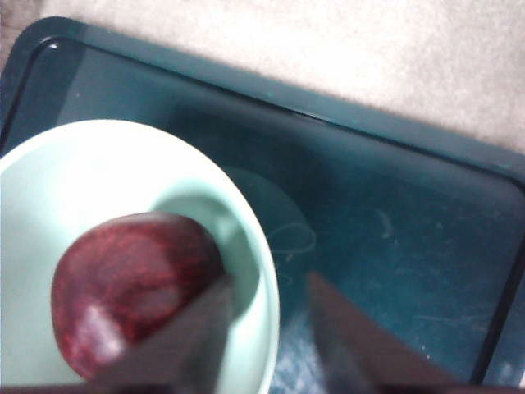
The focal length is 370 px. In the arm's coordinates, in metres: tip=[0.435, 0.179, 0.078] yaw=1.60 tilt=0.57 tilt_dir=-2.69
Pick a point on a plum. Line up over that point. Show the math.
Plum: at (131, 288)
Where the gripper would land: (272, 284)
Error right in the image ~ -0.035 m
Error up in the image ~ 0.000 m
Image right, in the arm's axes = (cos(yaw), sin(yaw)) = (cos(1.60), sin(1.60)) = (-0.029, 1.000)
Image up, in the arm's axes = (-sin(yaw), cos(yaw)) = (-1.000, -0.029)
Move = error right * image right + error up * image up = -0.035 * (-0.029, 1.000) + 0.000 * (-1.000, -0.029) = (0.001, -0.035) m
Goal = tip + move = (0.435, 0.179) + (0.001, -0.035) = (0.436, 0.144) m
Length of the move = sqrt(0.001**2 + (-0.035)**2) = 0.035 m
Lined up to begin with (within 0.02 m)? 0.035 >= 0.02, so no
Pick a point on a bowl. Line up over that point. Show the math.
Bowl: at (50, 205)
Where the gripper would land: (272, 284)
Error right in the image ~ -0.085 m
Error up in the image ~ 0.028 m
Image right, in the arm's axes = (cos(yaw), sin(yaw)) = (cos(1.60), sin(1.60)) = (-0.029, 1.000)
Image up, in the arm's axes = (-sin(yaw), cos(yaw)) = (-1.000, -0.029)
Move = error right * image right + error up * image up = -0.085 * (-0.029, 1.000) + 0.028 * (-1.000, -0.029) = (-0.026, -0.086) m
Goal = tip + move = (0.435, 0.179) + (-0.026, -0.086) = (0.409, 0.093) m
Length of the move = sqrt((-0.026)**2 + (-0.086)**2) = 0.090 m
Lined up to begin with (within 0.02 m)? 0.090 >= 0.02, so no
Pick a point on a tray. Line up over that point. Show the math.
Tray: at (394, 246)
Where the gripper would land: (272, 284)
Error right in the image ~ 0.042 m
Error up in the image ~ 0.014 m
Image right, in the arm's axes = (cos(yaw), sin(yaw)) = (cos(1.60), sin(1.60)) = (-0.029, 1.000)
Image up, in the arm's axes = (-sin(yaw), cos(yaw)) = (-1.000, -0.029)
Move = error right * image right + error up * image up = 0.042 * (-0.029, 1.000) + 0.014 * (-1.000, -0.029) = (-0.015, 0.042) m
Goal = tip + move = (0.435, 0.179) + (-0.015, 0.042) = (0.420, 0.221) m
Length of the move = sqrt((-0.015)**2 + 0.042**2) = 0.045 m
Lined up to begin with (within 0.02 m)? 0.045 >= 0.02, so no
